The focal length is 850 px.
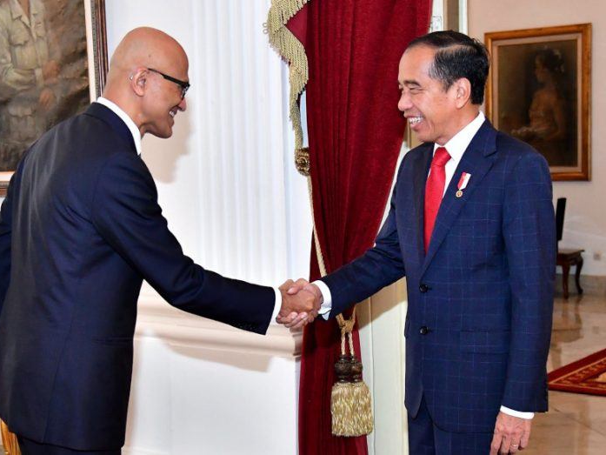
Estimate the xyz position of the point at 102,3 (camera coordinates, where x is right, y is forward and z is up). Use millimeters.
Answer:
(-1025, 4328, 1145)

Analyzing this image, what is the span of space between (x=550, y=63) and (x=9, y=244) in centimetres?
939

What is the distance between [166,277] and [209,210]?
1409mm

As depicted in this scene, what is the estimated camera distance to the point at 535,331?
2.44 metres

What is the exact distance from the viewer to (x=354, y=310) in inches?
143

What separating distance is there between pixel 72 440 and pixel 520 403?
133cm

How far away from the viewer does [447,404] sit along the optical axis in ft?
8.66

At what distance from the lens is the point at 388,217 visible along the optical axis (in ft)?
10.2

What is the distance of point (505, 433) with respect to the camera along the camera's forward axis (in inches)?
97.3

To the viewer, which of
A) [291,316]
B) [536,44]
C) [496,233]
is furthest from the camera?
[536,44]

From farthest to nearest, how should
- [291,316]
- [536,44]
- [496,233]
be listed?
[536,44] > [291,316] > [496,233]

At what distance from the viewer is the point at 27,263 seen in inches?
103

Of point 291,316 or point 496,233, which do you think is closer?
point 496,233

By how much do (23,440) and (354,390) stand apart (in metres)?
1.41

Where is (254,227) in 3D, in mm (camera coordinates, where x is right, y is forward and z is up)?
(-226, 3931, 0)

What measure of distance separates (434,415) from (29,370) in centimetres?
126

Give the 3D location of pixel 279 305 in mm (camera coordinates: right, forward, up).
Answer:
(-83, 2987, -276)

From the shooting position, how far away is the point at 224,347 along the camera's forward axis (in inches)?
157

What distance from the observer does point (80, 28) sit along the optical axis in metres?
4.54

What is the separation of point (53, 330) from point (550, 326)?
1483 mm

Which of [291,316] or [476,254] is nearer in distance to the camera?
[476,254]

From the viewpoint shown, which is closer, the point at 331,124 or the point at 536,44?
the point at 331,124

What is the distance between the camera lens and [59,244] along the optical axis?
253cm
